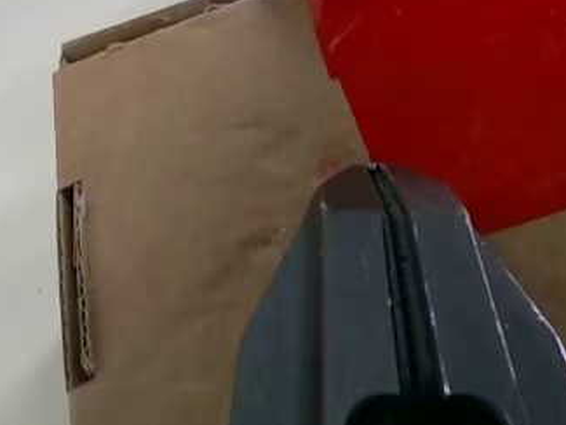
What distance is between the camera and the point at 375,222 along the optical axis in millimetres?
73

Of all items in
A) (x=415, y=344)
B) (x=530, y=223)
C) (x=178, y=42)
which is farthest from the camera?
(x=178, y=42)

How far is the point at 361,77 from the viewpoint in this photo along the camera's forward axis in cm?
11.5

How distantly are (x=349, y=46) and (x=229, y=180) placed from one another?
3.2cm

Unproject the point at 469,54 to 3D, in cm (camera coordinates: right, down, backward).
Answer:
(3.1, -2.6, -11.2)

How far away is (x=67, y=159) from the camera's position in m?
0.127

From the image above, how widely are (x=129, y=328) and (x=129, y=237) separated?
1.6 centimetres

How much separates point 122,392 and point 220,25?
0.227 ft

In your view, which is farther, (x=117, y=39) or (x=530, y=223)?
(x=117, y=39)

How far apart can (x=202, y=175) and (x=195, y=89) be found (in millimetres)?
19

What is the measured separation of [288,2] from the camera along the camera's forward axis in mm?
129

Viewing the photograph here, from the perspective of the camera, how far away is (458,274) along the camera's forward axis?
6.7 cm

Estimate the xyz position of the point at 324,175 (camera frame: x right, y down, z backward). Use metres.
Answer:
(0.007, -0.006, -0.109)

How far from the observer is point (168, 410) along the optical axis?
0.098 m

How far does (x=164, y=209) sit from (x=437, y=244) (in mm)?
57

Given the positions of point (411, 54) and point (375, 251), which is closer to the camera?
point (375, 251)

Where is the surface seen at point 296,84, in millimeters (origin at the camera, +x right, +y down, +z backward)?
(2, -22, -119)

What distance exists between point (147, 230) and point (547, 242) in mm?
62

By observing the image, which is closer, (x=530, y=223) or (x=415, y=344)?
(x=415, y=344)

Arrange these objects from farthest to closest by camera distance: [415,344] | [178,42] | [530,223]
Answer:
[178,42] > [530,223] > [415,344]

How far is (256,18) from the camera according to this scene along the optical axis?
0.129 m

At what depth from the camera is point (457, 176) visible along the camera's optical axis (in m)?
0.102

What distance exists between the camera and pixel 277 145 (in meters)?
0.114
